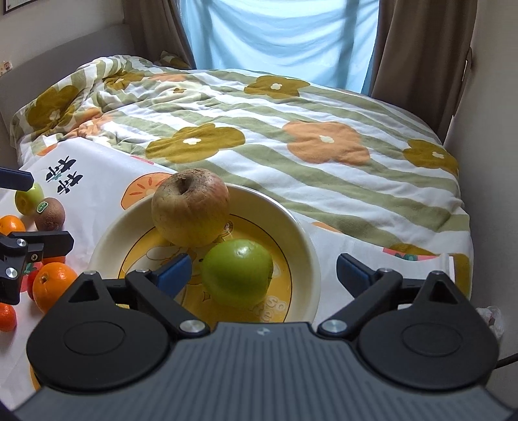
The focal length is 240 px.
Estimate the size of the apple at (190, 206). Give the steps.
Actual size ≈ 6.9 cm
Opposite edges: (190, 169), (190, 247)
Size in pixels = 247 − 169 = 78 px
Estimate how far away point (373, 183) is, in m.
0.59
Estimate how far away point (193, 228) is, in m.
0.19
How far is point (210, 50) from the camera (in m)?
1.41
